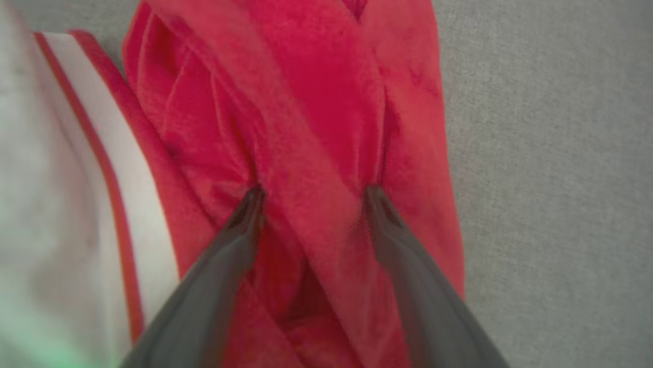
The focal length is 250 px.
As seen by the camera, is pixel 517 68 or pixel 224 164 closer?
pixel 224 164

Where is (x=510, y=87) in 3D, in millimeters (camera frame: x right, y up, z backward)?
(95, 50, -125)

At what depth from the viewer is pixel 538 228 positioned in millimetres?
123

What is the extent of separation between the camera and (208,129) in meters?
0.100

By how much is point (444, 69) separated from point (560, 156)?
0.249 ft

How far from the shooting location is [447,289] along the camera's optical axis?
0.209 ft

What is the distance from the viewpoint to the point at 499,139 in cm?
12.3

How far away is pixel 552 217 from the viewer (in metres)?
0.124

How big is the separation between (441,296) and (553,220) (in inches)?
4.21

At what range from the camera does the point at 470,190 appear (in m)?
0.120

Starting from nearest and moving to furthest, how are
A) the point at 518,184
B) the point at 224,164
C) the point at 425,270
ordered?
the point at 425,270
the point at 224,164
the point at 518,184

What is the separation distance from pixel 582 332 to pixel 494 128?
11.8 centimetres

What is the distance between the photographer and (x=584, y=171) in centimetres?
12.7

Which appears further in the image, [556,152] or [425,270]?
[556,152]

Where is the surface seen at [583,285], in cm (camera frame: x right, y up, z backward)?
(13.4, -5.3, -12.5)

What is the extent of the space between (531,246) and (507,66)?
0.092 m

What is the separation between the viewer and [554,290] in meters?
0.123

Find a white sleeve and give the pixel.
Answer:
(29, 204)
